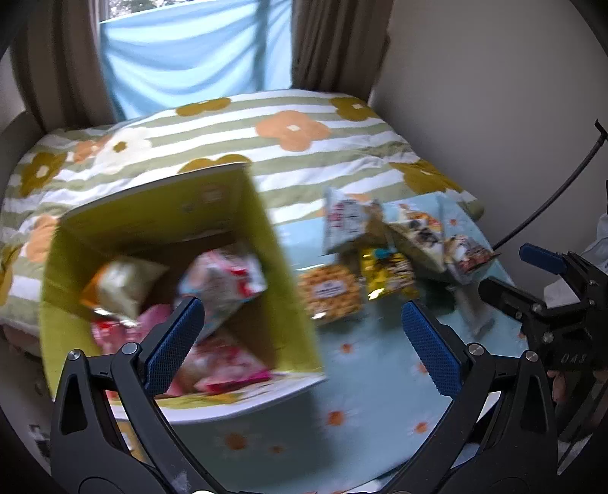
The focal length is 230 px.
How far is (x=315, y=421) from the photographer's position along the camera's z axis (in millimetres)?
247

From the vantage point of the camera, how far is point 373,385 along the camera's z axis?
0.286 meters

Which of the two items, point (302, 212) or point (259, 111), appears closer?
point (302, 212)

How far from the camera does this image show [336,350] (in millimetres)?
318

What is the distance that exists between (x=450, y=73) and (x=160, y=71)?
143.0 cm

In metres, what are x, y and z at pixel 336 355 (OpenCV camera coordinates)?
(0.049, 0.182, 0.314)

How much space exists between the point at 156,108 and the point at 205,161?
2.527 ft

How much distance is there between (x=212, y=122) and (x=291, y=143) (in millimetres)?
357

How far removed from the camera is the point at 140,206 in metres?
0.251

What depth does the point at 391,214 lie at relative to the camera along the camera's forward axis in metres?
0.446

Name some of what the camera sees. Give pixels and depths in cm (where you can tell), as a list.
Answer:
- striped flower quilt (296,129): 90.1 cm
- light blue flowered cloth (365,384): 28.8 cm
- yellow bag (388,274): 31.4 cm
- orange puffed-snack bag (331,295): 31.0 cm
- black cable (566,186)
- yellow-green cardboard box (262,243): 25.6 cm

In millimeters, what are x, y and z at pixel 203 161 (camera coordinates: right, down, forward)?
(-347, -251, 733)

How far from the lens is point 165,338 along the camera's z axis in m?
0.072

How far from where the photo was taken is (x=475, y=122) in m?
0.656

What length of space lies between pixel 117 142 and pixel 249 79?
846mm

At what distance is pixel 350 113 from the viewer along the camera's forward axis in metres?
1.013

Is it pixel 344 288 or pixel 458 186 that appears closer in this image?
pixel 344 288

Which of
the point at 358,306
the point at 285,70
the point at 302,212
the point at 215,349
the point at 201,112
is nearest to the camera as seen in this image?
the point at 215,349
